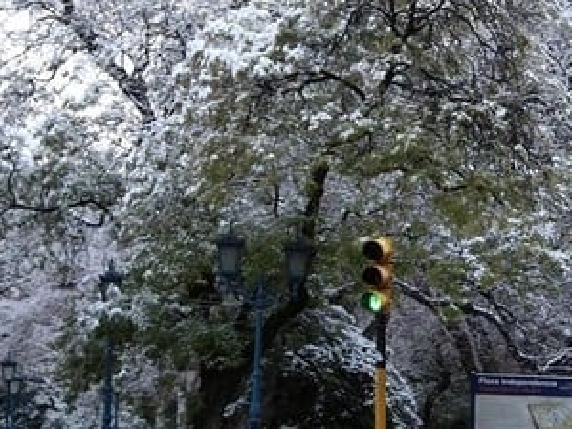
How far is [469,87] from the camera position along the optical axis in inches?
826

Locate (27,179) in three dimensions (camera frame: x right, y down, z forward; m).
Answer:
(-4.60, -0.64, 24.19)

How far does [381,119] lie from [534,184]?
9.85 feet

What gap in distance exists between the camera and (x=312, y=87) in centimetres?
2052

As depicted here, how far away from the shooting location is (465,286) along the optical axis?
23986 mm

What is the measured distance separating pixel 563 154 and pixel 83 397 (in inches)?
1116

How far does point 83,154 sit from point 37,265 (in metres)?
4.06

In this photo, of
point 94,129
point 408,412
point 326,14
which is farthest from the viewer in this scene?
point 408,412

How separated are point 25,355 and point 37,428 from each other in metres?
18.5

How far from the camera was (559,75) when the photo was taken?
26.3 meters

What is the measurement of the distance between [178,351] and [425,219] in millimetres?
4743

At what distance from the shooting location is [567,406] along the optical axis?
2142 cm

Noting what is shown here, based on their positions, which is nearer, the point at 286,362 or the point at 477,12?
the point at 477,12

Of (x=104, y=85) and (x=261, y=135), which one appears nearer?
(x=261, y=135)

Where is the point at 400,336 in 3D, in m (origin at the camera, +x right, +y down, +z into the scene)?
(2.89, 3.05, 33.46)

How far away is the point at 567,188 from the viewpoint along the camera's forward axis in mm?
21709

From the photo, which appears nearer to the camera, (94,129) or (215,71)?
(215,71)

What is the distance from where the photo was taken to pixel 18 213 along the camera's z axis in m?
25.3

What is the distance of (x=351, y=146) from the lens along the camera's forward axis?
20225 mm

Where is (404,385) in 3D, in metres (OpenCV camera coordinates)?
(2.73, 3.93, 30.61)

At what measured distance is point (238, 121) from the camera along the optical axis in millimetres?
20219

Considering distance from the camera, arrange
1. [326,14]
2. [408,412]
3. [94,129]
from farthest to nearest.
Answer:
[408,412]
[94,129]
[326,14]

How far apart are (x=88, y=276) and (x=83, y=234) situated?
8.18ft
